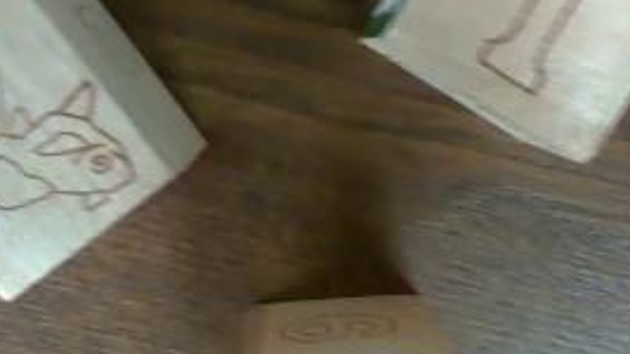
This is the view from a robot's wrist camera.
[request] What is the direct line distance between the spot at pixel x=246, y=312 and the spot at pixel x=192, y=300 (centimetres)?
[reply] 1.0 centimetres
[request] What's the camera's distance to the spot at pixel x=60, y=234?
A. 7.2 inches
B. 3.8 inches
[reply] B.
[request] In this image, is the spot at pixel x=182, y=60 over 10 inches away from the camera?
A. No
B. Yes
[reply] A.
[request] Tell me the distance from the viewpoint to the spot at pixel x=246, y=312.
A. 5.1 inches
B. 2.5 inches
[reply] A.
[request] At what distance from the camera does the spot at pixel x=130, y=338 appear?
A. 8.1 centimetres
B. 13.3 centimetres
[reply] B.
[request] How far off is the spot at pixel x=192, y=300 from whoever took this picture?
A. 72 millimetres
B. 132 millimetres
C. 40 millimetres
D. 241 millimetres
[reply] B.
